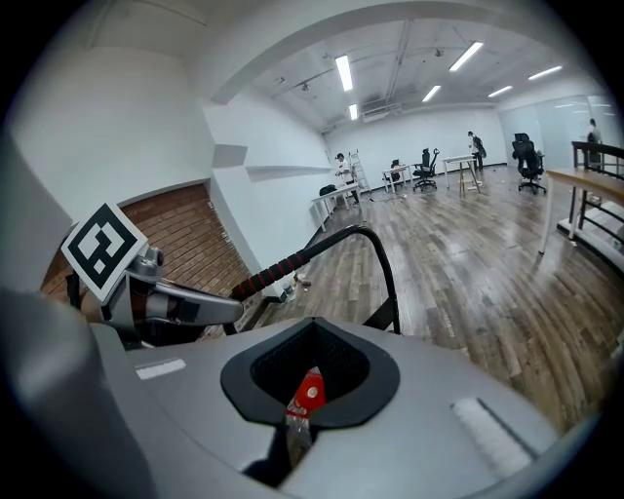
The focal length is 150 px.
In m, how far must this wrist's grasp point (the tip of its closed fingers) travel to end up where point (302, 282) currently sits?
1.60

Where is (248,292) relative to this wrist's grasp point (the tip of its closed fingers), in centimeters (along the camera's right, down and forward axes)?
(-13.4, 4.7, 18.7)

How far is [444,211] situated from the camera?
1906 mm

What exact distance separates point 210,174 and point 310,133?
434.8 cm

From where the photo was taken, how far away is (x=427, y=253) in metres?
1.28

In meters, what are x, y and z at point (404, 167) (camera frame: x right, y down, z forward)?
(2.823, -2.479, 3.810)

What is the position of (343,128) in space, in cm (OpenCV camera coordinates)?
(120.5, -472.0, 483.8)

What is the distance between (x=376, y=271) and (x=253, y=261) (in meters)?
1.21

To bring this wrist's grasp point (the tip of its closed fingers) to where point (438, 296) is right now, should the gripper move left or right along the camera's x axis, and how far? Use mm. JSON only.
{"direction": "right", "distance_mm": 915}

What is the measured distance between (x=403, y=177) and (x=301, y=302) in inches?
209.57

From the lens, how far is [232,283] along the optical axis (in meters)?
1.21

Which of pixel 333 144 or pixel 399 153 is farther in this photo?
pixel 333 144

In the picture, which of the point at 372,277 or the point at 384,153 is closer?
the point at 372,277

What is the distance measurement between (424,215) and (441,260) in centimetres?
128.4

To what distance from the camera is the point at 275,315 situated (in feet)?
4.40

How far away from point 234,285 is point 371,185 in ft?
19.55

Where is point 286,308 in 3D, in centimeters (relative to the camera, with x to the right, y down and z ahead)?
(-27.2, 61.9, 138.9)

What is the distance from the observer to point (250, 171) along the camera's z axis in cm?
158.1

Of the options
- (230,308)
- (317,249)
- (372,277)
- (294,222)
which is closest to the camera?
(230,308)

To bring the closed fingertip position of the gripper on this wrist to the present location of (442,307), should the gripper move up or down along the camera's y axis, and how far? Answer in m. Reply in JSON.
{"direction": "down", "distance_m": 0.360}

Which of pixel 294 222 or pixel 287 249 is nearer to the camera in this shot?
pixel 287 249

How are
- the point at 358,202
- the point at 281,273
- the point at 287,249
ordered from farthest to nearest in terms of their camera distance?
1. the point at 358,202
2. the point at 287,249
3. the point at 281,273

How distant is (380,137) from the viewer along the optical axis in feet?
14.96

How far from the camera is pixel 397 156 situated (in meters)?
4.60

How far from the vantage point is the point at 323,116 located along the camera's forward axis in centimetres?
391.4

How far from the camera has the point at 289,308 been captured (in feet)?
4.50

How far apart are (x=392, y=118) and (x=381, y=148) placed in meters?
1.30
